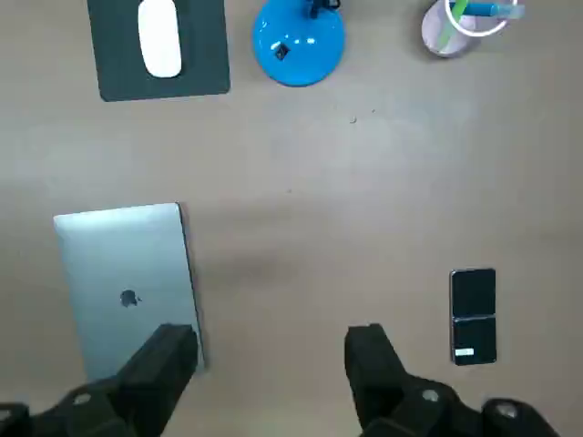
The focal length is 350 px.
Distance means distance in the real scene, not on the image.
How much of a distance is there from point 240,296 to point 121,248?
0.213m

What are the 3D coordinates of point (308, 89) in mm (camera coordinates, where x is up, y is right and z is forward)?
(207, 22, 547)

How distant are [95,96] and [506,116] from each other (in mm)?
650

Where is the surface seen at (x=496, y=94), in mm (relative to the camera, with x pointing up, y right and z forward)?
(199, 313, 543)

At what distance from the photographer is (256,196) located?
0.573 m

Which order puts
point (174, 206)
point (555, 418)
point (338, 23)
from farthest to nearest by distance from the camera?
point (555, 418)
point (174, 206)
point (338, 23)

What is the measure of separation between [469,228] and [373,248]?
0.523 feet

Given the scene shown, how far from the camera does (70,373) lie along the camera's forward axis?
0.626m

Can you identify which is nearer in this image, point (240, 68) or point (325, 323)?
point (240, 68)

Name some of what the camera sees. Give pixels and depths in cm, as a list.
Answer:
- laptop (128, 287): 59.5 cm

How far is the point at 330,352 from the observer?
612 mm

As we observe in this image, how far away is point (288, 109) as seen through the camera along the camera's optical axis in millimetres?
552

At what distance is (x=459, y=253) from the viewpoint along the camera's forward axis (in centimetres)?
58.2

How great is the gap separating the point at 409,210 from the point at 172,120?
16.01 inches

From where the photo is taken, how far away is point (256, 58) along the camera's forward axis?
0.541 meters

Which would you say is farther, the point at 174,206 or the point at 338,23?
the point at 174,206

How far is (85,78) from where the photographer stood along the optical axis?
549mm

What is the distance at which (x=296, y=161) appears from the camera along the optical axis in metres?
0.564
